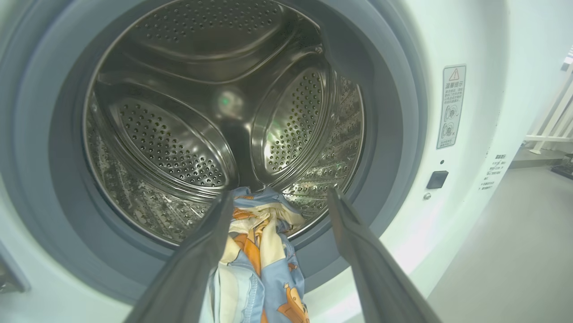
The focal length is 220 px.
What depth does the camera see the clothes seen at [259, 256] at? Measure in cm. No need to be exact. 24 cm from the camera.
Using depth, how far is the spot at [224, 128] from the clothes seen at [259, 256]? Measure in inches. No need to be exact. About 11 in apart.
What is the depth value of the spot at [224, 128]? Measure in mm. It's 456 mm away.
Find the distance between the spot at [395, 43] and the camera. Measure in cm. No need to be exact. About 14 cm.
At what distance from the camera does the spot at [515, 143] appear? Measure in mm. The depth is 213 mm.
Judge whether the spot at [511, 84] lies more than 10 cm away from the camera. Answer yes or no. Yes
